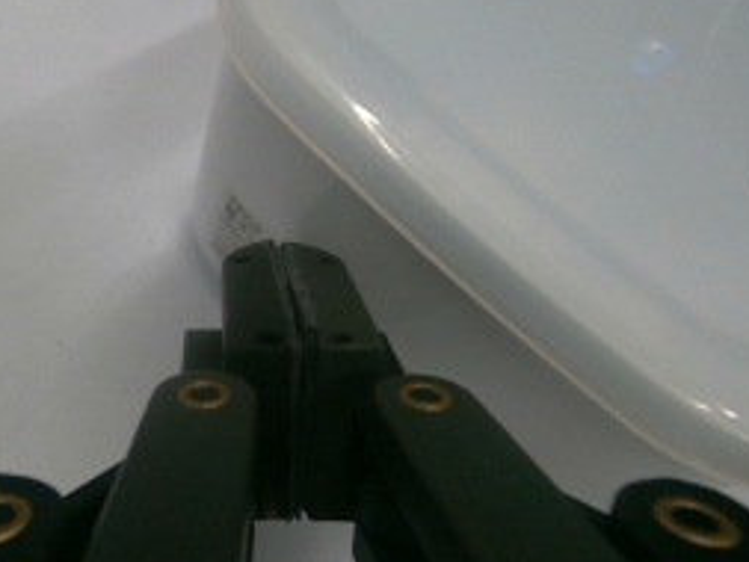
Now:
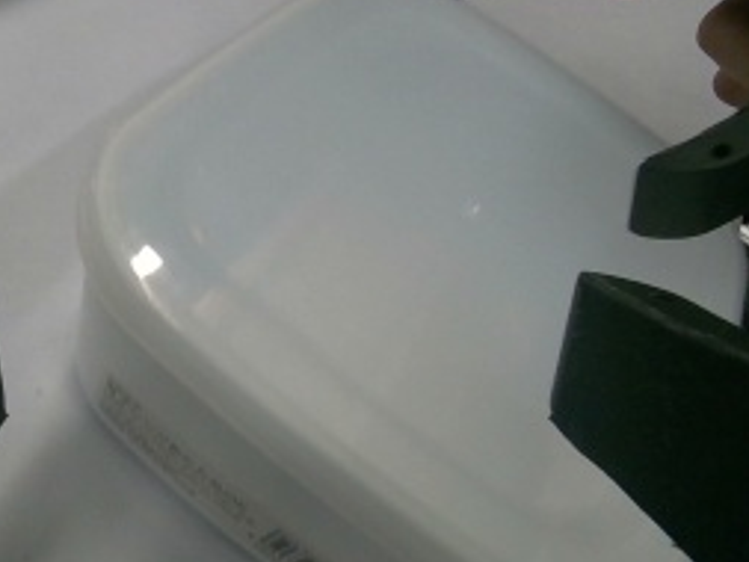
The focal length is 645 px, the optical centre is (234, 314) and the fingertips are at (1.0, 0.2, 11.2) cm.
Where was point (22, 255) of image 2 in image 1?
[134, 124]
